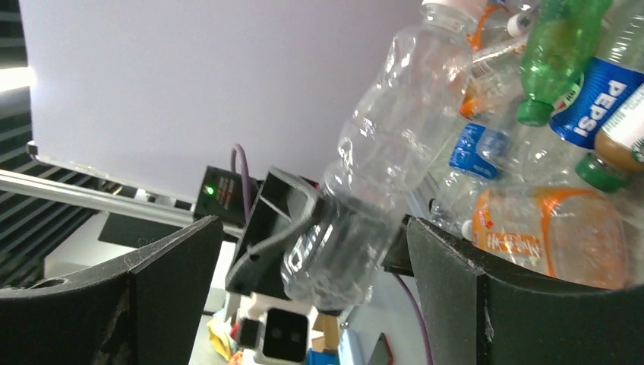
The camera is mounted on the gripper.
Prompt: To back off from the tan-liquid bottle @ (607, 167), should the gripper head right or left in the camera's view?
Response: left

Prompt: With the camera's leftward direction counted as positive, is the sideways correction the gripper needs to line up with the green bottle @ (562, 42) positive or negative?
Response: negative

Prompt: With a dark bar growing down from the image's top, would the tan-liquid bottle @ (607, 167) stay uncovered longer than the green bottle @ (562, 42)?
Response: yes

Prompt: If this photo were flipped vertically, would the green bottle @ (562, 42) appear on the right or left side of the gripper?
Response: right

